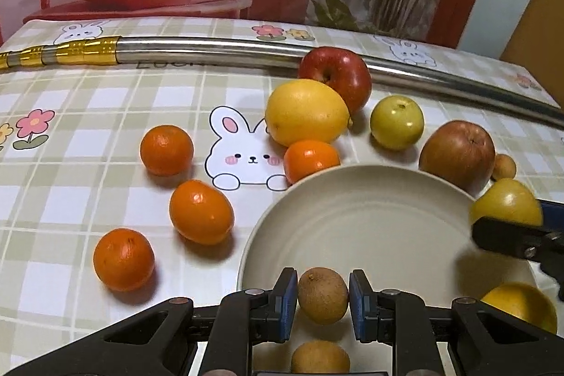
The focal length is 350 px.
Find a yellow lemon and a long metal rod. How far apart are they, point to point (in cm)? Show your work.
Yellow lemon: pixel (303, 110), depth ≈ 23.5 cm
Long metal rod: pixel (108, 50), depth ≈ 27.9 cm
Offset across the image ≈ 22.1 cm
Depth offset = 27.9 - 23.5 = 4.4 cm
Straight-line distance = √(offset across the image² + depth offset²) = √(22.1² + 4.4²) = 22.5 cm
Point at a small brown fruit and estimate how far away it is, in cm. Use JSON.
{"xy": [321, 287], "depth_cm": 14.3}
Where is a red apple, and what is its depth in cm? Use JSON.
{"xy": [341, 68], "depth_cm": 27.1}
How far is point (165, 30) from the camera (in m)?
0.36
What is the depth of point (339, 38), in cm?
43.7
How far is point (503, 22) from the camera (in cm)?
94.0
